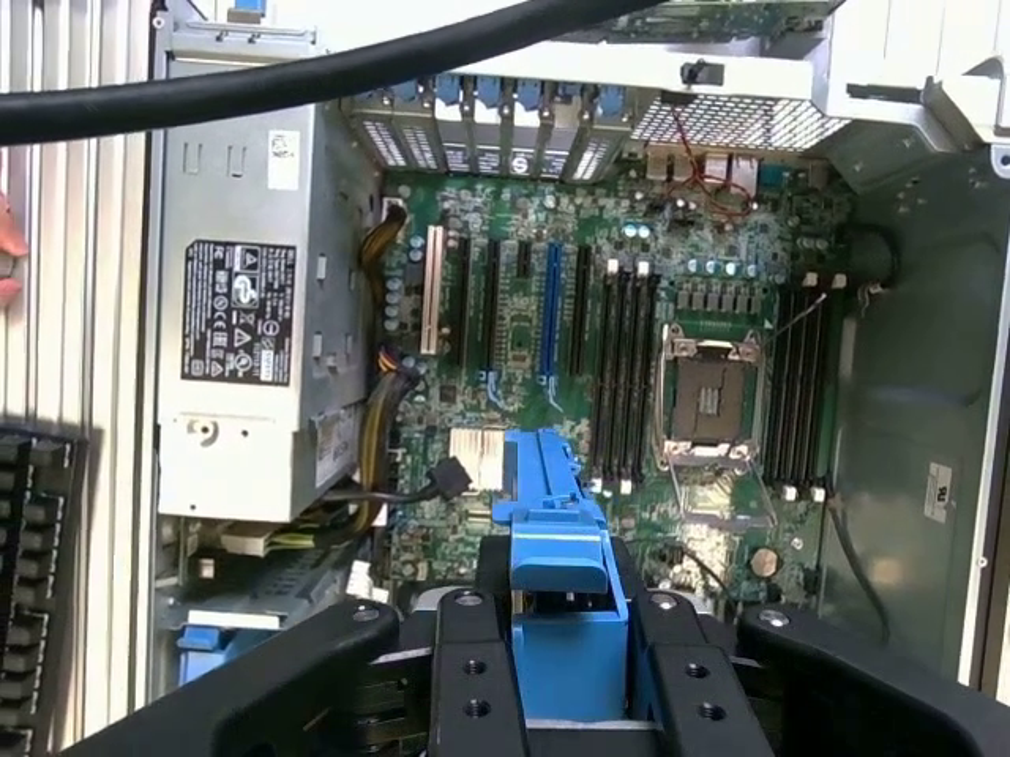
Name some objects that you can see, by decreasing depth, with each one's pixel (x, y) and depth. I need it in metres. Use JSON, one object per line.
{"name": "black RAM slot", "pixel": [808, 413], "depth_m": 0.443}
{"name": "black RAM slot", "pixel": [644, 380], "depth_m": 0.437}
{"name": "green motherboard", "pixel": [518, 303], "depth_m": 0.436}
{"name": "black RAM slot", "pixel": [625, 341], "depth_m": 0.436}
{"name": "black RAM slot", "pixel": [611, 289], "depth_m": 0.432}
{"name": "black RAM slot", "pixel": [461, 327], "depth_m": 0.425}
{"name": "black RAM slot", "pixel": [524, 248], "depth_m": 0.425}
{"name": "black RAM slot", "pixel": [584, 253], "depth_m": 0.425}
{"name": "black RAM slot", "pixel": [493, 261], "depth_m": 0.424}
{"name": "black cable connector", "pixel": [448, 477], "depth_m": 0.384}

